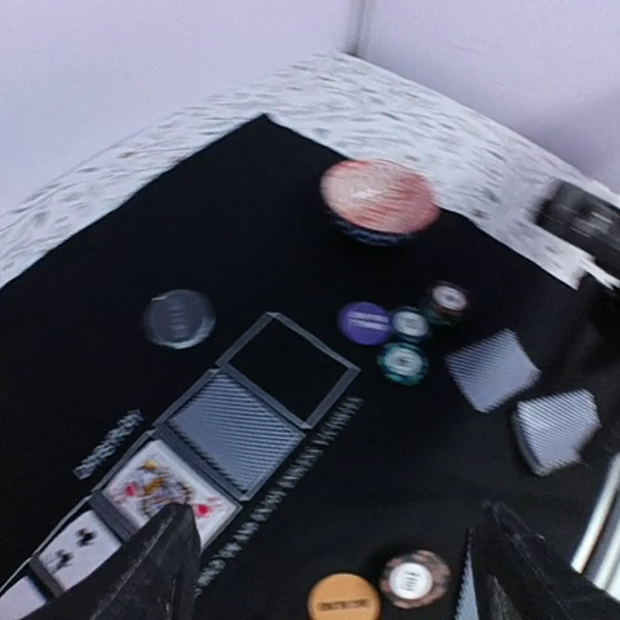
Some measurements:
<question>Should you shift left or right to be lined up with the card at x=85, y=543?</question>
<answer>Hmm, left.</answer>
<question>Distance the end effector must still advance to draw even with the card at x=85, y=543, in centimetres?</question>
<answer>Roughly 9.7 cm ahead of the tips.</answer>
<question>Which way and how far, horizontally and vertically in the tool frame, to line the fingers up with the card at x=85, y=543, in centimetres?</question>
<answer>It's 18.8 cm left and 18.9 cm down in the gripper's frame.</answer>
